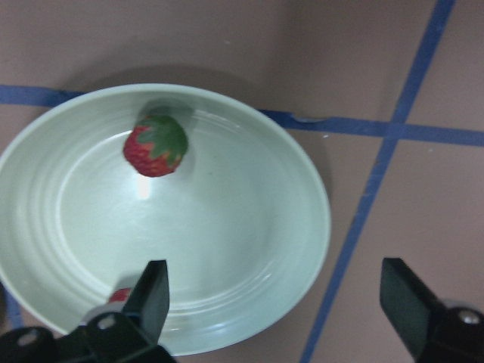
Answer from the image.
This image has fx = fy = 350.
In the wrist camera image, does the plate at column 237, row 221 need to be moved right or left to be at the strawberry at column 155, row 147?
left
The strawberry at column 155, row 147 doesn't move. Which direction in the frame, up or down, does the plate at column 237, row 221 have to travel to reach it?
up
